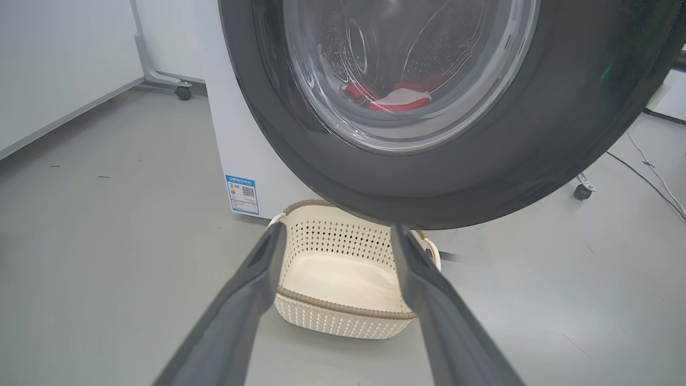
Does pixel (511,229) or pixel (318,309) sit farther from the camera? -> pixel (511,229)
Give me the direct distance from pixel (318,309) to pixel (158,312). (Unit: meters) Number only. -> 0.317
Okay, how far behind pixel (499,151) does pixel (158,312) sit, in meters? Number only. -> 0.199
